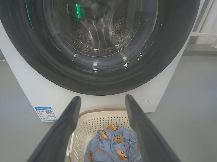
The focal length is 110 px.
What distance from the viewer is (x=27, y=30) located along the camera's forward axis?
0.26 meters

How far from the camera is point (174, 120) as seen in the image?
587 mm

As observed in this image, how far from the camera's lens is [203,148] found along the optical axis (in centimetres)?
47.8

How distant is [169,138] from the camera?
509 millimetres

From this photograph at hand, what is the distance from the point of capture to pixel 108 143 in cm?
40.0

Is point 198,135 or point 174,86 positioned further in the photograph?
point 174,86

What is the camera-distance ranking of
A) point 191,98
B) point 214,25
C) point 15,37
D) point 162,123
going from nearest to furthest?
point 15,37, point 162,123, point 191,98, point 214,25

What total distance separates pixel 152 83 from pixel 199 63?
1.00 meters

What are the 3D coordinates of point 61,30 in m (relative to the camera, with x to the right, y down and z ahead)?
(-0.137, -0.146, 0.311)

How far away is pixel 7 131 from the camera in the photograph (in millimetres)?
500

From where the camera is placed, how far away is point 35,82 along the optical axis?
0.38m

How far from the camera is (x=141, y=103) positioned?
1.809 feet

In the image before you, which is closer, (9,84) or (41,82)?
(41,82)

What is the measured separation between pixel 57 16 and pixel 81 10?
6.7 cm

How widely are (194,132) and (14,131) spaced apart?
2.821ft

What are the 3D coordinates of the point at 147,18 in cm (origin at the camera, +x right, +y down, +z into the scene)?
(10.9, -17.6, 30.6)

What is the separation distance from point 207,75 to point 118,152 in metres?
1.04
